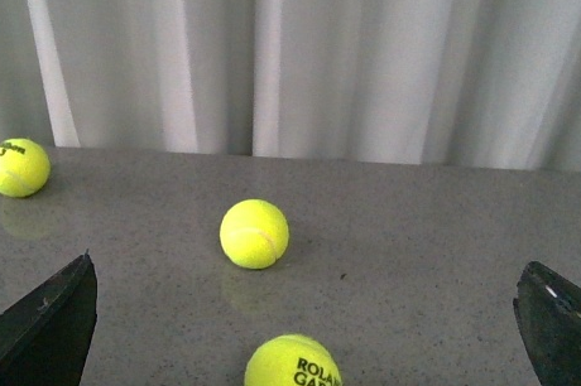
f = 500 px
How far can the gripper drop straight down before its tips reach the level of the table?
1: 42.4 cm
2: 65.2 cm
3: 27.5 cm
3
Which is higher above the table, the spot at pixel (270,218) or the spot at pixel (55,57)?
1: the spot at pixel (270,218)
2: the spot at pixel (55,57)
2
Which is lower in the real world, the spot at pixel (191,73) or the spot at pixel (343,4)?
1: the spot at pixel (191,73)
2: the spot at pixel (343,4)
1
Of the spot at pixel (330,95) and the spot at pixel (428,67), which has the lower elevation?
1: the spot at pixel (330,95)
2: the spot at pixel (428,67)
1
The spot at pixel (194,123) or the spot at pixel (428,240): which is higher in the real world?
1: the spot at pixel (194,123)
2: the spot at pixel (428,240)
1
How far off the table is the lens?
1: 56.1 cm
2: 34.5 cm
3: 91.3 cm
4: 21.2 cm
2
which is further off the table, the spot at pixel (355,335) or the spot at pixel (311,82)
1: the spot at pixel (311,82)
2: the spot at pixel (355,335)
1
